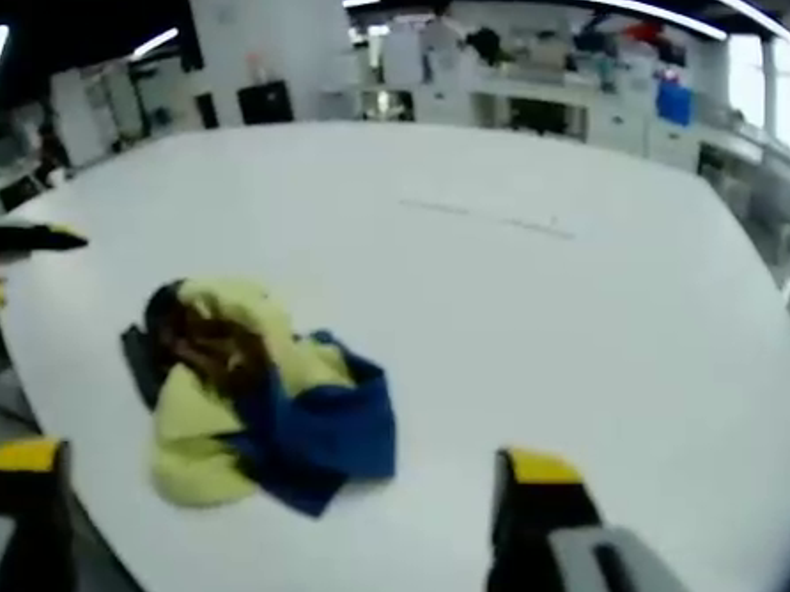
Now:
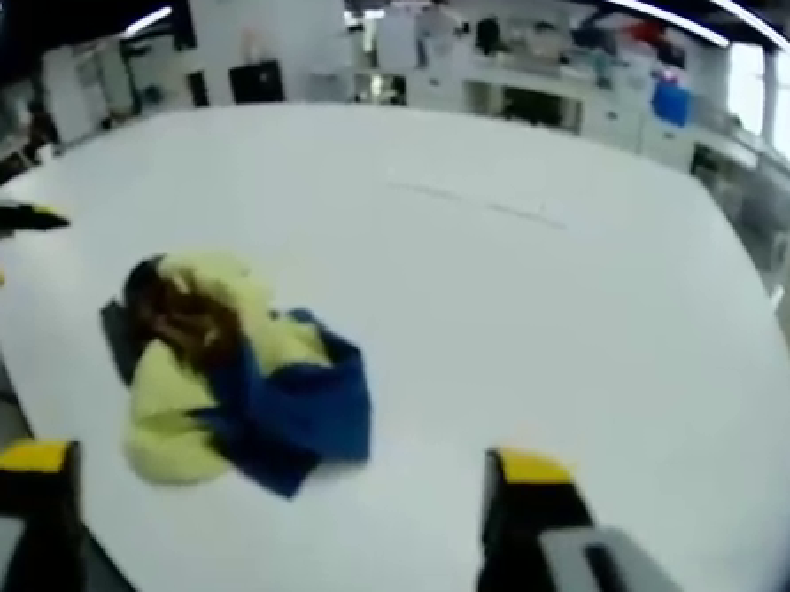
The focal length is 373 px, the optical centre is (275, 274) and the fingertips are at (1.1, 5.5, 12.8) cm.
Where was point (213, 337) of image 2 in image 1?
[237, 361]
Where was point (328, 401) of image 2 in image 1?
[353, 421]
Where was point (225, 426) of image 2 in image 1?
[252, 449]
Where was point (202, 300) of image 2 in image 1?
[225, 324]
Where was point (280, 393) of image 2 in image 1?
[306, 415]
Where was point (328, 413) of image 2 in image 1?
[354, 433]
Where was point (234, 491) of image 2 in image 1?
[260, 512]
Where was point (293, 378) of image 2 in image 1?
[318, 399]
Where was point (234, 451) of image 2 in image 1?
[261, 473]
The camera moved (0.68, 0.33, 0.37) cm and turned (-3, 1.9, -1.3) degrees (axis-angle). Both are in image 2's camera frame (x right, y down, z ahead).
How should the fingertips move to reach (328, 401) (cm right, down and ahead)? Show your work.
In image 1: (353, 421)
Lens distortion: small
Without the rotation = (353, 421) rotated by (3, -1.9, 1.3) degrees = (336, 400)
Parallax in x = 336 − 328 = 8 px, too small to triangulate
Estimated depth ≈ 22.5 cm
Right of the camera ≈ 3.4 cm
Down from the camera ≈ 8.0 cm
Offset = (right, down, depth) − fingertips = (3.4, 8.0, 22.5) − (1.1, 5.5, 12.8) = (2.3, 2.5, 9.7) cm
Between the fingers? no
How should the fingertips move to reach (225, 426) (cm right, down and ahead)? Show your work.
In image 1: (252, 449)
Lens distortion: small
Without the rotation = (252, 449) rotated by (3, -1.9, 1.3) degrees = (237, 425)
Parallax in x = 237 − 225 = 12 px
Pixels from centre = 237 − 275 = -38 px
Depth = (focal length × move right − pixels from centre × move ahead) / parallax = (373 × 0.68 − (-38) × 0.37) / 12 = (253.64 − (-14.06)) / 12 = 267.7 / 12 = 22.3 cm
Right of the camera ≈ -3.2 cm
Down from the camera ≈ 9.7 cm
Offset = (right, down, depth) − fingertips = (-3.2, 9.7, 22.3) − (1.1, 5.5, 12.8) = (-4.3, 4.2, 9.5) cm
Between the fingers? no
